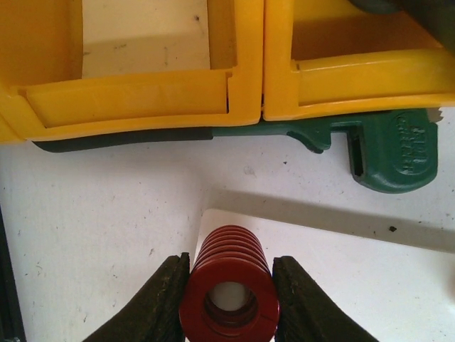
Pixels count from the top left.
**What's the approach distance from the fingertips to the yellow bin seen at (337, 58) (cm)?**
Around 6 centimeters to go.

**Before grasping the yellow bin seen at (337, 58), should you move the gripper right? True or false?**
true

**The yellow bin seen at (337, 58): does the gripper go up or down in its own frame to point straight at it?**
It's up.

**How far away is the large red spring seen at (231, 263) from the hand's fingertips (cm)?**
My estimate: 2 centimeters.

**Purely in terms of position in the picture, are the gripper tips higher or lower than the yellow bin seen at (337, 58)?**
In the picture, the gripper tips appear lower than the yellow bin seen at (337, 58).

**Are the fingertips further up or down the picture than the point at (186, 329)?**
The fingertips are further up in the picture.

